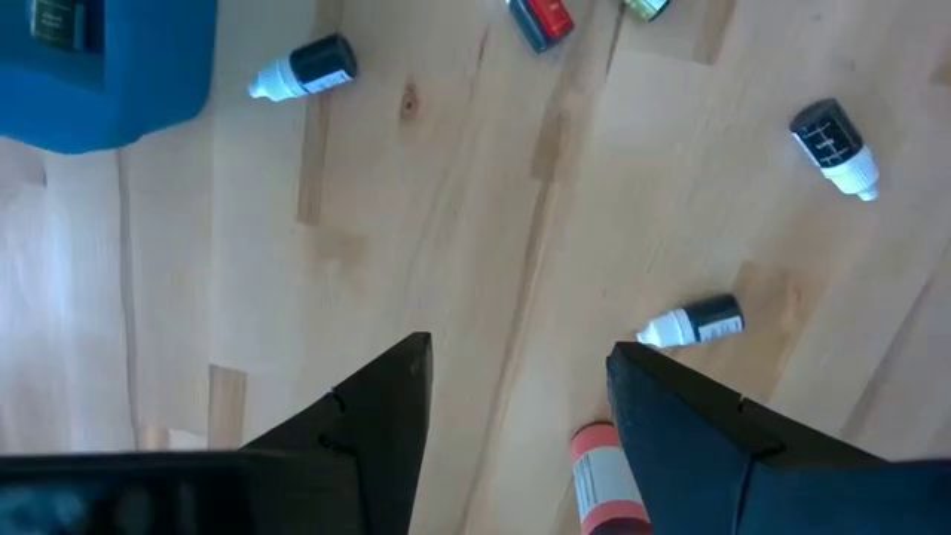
### If tape were laid horizontally from the left edge of the picture, which would it reach only using more tape, the tiny bottle near <708, 320> or the white cap near <853, 176>?
the white cap

### If the items were numbered upward starting from the bottom of the picture, which of the tiny bottle near <708, 320> or the white cap near <853, 176> gets the smaller number?
the tiny bottle

### If a robot misplaced the tiny bottle near <708, 320> onto the white cap near <853, 176>'s location, which direction in the image fixes it, left or right?
left

